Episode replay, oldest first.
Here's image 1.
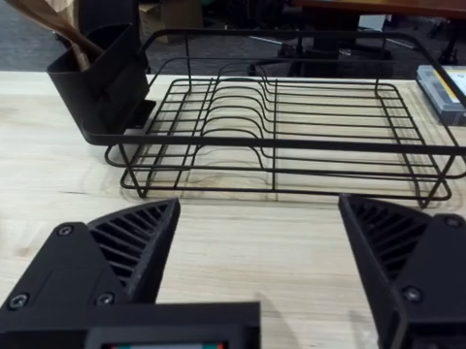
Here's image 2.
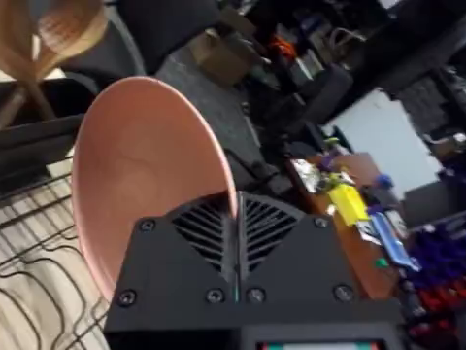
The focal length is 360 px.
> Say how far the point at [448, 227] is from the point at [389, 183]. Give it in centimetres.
approximately 88.5 centimetres
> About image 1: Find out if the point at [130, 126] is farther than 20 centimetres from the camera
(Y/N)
Y
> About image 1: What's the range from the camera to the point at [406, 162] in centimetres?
approximately 43.6 centimetres
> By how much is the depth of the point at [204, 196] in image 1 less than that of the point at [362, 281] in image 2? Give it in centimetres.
82.0 centimetres
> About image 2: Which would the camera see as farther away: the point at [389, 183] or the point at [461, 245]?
the point at [461, 245]
